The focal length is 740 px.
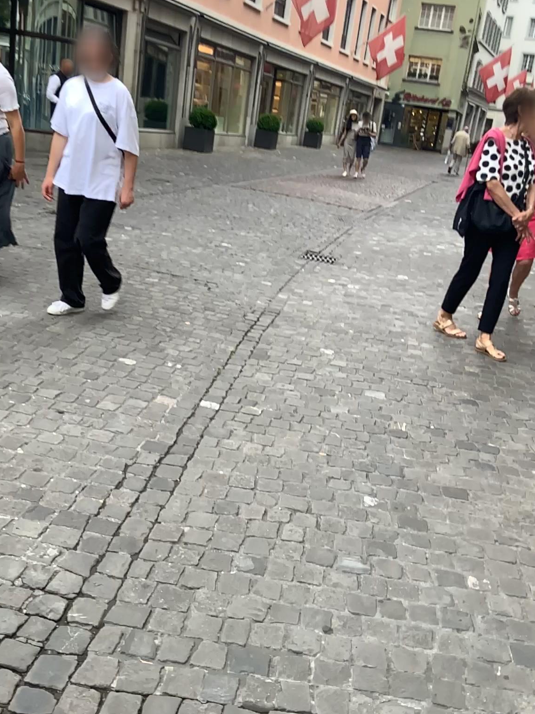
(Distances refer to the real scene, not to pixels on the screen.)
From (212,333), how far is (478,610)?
2752 millimetres

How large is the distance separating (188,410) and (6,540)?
4.23 ft

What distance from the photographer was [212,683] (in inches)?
71.0

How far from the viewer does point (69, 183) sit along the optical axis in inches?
167

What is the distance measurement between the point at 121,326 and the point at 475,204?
7.97 feet

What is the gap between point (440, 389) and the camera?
4.12m

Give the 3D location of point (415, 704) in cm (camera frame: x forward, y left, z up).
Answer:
(181, -36, -84)

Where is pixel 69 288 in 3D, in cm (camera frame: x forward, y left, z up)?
(448, 119, 41)

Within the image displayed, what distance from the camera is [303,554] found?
2392mm

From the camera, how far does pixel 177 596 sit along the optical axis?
212 centimetres

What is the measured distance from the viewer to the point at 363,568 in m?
2.35

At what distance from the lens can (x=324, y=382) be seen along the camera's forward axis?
4.02 metres

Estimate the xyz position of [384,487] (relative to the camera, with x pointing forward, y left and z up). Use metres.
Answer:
(2.90, -0.45, -0.51)

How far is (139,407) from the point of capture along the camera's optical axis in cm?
338

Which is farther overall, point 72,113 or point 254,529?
point 72,113

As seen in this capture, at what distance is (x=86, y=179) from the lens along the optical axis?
422 cm

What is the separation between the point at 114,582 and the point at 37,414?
1.18 m

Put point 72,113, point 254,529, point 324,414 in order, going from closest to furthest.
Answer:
point 254,529 → point 324,414 → point 72,113

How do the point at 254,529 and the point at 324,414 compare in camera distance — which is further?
the point at 324,414

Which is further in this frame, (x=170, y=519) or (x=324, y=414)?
(x=324, y=414)

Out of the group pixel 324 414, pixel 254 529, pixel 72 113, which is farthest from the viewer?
pixel 72 113

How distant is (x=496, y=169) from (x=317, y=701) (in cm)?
385

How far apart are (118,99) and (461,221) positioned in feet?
7.69
